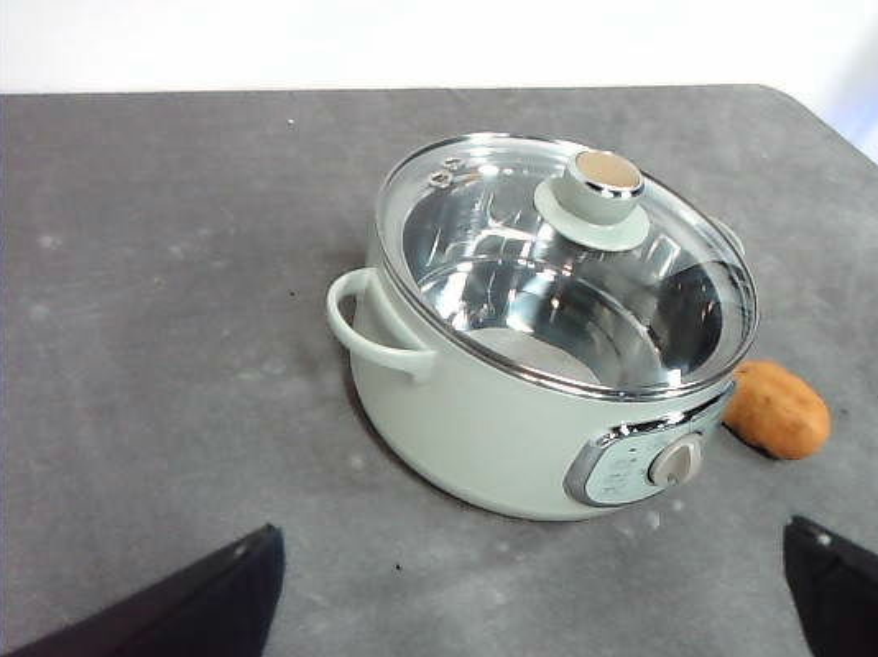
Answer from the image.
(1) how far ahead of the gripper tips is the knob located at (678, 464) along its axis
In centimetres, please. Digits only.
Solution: 26.8
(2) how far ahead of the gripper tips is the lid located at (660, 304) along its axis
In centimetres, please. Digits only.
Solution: 41.0
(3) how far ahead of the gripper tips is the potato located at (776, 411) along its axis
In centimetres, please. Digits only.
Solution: 39.1
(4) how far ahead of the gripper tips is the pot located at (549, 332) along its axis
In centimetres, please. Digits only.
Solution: 43.7
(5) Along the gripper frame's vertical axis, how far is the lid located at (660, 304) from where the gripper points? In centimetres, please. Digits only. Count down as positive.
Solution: +5.5
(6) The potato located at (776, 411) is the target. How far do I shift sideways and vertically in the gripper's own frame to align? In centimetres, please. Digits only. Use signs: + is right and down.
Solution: +17.6, +13.0
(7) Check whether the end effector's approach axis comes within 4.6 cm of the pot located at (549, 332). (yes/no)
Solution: no
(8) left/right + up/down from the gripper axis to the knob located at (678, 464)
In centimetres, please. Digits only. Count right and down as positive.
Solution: +8.1, +11.3
